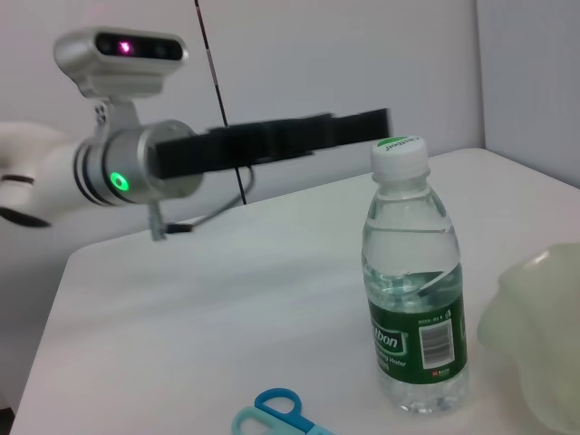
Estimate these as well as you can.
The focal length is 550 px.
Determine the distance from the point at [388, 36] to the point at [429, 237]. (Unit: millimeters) 497mm
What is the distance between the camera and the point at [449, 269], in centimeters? 32.2cm
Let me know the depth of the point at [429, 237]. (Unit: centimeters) 31.7cm
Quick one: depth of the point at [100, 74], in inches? 13.7in
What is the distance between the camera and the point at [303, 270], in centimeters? 56.8cm
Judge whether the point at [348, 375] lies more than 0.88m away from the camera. No
